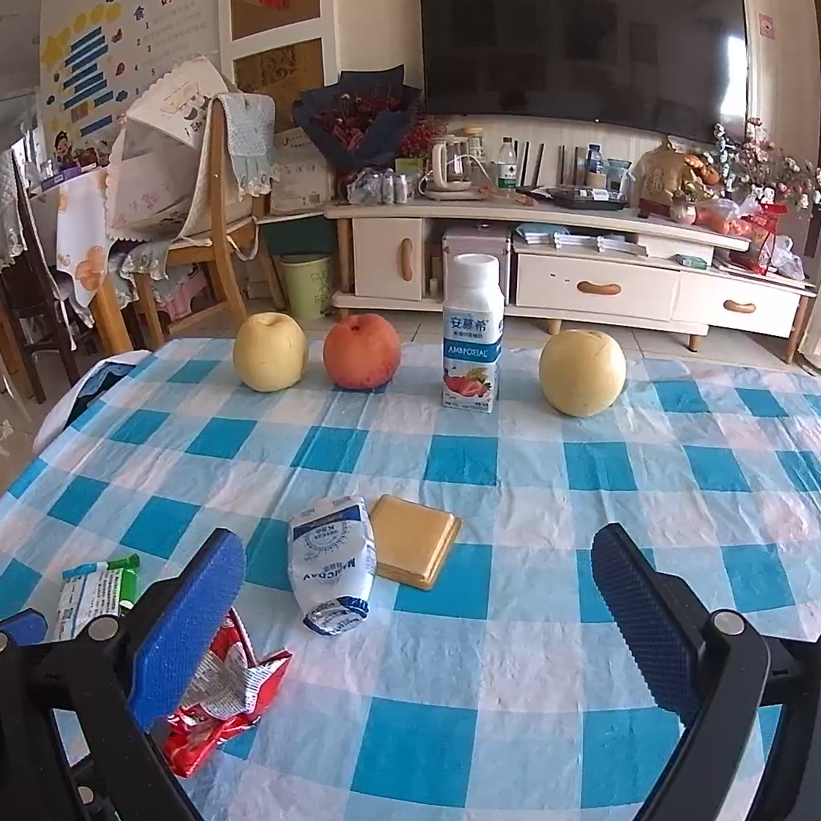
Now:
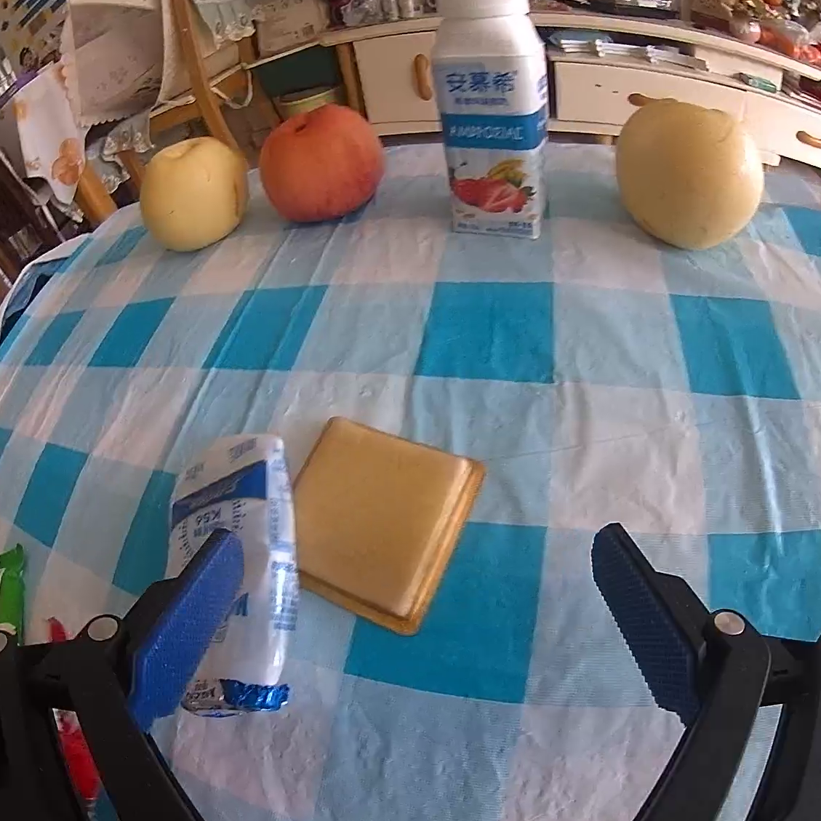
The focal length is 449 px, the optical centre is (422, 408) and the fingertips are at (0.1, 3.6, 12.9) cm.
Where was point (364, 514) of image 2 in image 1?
[404, 535]
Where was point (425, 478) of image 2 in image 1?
[433, 521]
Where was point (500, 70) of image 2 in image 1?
[479, 319]
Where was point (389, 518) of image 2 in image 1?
[416, 538]
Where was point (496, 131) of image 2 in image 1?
[473, 351]
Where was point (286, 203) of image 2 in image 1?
[341, 375]
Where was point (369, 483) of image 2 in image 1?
[405, 523]
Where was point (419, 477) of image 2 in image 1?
[430, 521]
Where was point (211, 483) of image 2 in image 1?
[324, 516]
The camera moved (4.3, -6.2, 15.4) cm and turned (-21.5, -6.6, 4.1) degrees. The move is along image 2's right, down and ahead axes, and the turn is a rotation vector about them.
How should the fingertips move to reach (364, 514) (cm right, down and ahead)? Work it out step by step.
In image 1: (404, 535)
Lens distortion: small
With the camera's turn undone = (404, 535) rotated by (21.5, 6.6, -4.1) degrees = (459, 362)
Parallax in y = 362 - 514 = -152 px
Pixels from centre = 362 - 408 = -46 px
Depth = (focal length * move down - pixels from centre * move ahead) / parallax = (449 * (-6.2) - (-46) * 15.4) / (-152) = (-2783.8 - (-708.4)) / (-152) = -2075.4 / (-152) = 13.7 cm
Right of the camera = (x - centre x) * depth / focal length = (364 - 422) * 13.7 / 449 = -1.8 cm
Down from the camera = (y - centre y) * depth / focal length = (514 - 408) * 13.7 / 449 = 3.2 cm
From the fingertips = (right, down, depth) - fingertips = (-1.8, 3.2, 13.7) - (0.1, 3.6, 12.9) = (-1.9, -0.4, 0.8) cm
Between the fingers? maybe
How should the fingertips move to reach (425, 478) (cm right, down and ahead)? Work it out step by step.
In image 1: (433, 521)
Lens distortion: small
With the camera's turn undone = (433, 521) rotated by (21.5, 6.6, -4.1) degrees = (487, 347)
Parallax in y = 347 - 478 = -131 px
Pixels from centre = 347 - 408 = -61 px
Depth = (focal length * move down - pixels from centre * move ahead) / parallax = (449 * (-6.2) - (-61) * 15.4) / (-131) = (-2783.8 - (-939.4)) / (-131) = -1844.4 / (-131) = 14.1 cm
Right of the camera = (x - centre x) * depth / focal length = (425 - 422) * 14.1 / 449 = 0.1 cm
Down from the camera = (y - centre y) * depth / focal length = (478 - 408) * 14.1 / 449 = 2.2 cm
From the fingertips = (right, down, depth) - fingertips = (0.1, 2.2, 14.1) - (0.1, 3.6, 12.9) = (0.0, -1.4, 1.2) cm
Between the fingers? maybe
